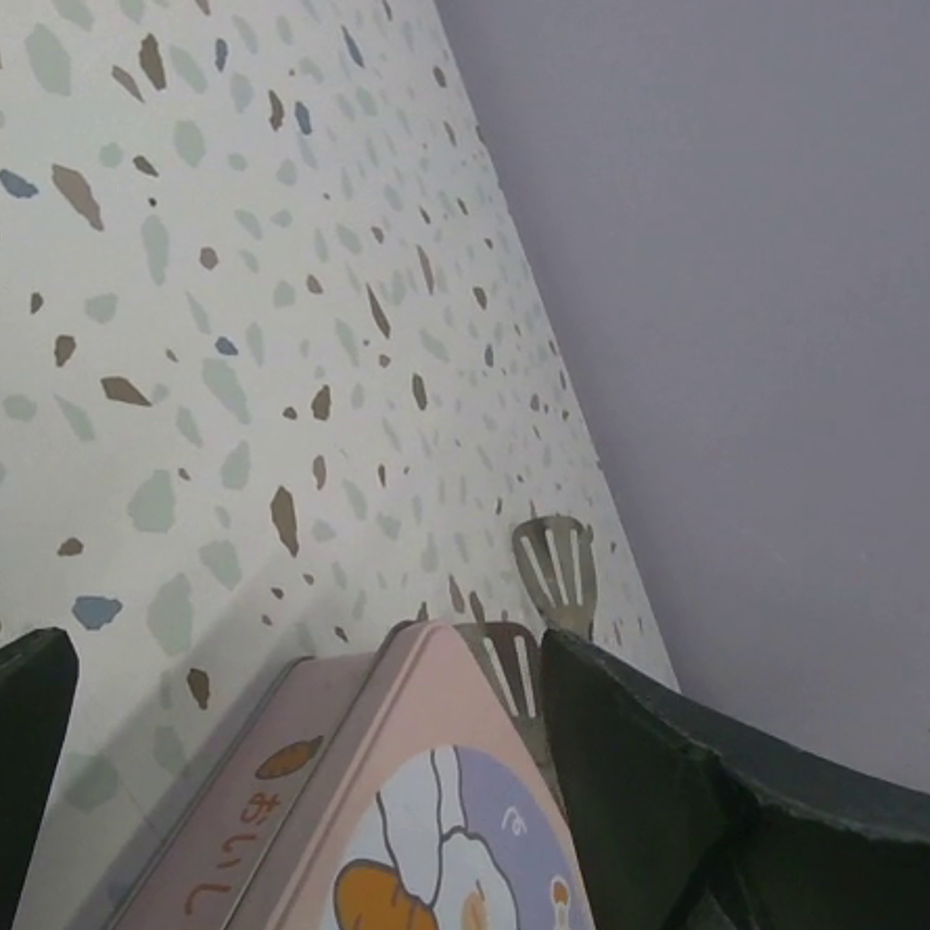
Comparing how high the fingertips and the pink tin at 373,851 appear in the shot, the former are higher.
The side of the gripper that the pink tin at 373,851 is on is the right.
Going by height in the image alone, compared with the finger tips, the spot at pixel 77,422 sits higher.
